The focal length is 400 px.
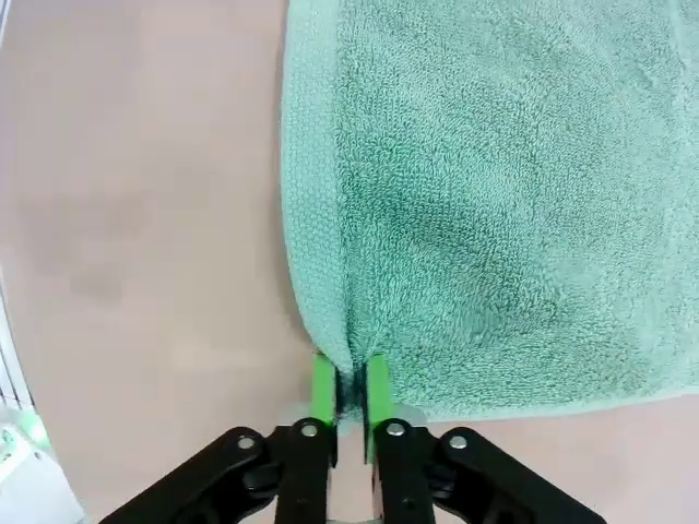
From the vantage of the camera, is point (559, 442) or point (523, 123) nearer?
point (523, 123)

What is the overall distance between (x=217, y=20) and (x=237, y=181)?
0.199ft

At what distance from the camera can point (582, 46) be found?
4.68 inches

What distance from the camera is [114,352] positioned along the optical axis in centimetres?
14.9

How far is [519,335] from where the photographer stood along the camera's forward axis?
149 mm

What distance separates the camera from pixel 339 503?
177 millimetres

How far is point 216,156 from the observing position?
0.13m

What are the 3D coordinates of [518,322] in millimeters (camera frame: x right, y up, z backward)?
(66, -21, -147)

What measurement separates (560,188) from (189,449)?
0.653ft

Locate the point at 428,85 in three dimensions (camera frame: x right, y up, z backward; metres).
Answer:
(0.027, 0.063, -0.124)

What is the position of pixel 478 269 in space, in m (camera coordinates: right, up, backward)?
(0.047, 0.000, -0.141)

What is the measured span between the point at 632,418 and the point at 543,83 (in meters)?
0.18

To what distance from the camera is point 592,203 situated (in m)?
0.14

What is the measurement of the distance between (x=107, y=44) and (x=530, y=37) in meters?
0.16

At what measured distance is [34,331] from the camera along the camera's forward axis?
0.14 meters

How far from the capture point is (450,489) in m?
0.09

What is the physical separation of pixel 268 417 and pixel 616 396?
0.568 feet

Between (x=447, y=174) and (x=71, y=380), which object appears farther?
(x=71, y=380)

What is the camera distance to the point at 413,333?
0.14m

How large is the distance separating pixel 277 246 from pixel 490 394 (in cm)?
10.5

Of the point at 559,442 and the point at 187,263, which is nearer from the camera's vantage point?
the point at 187,263
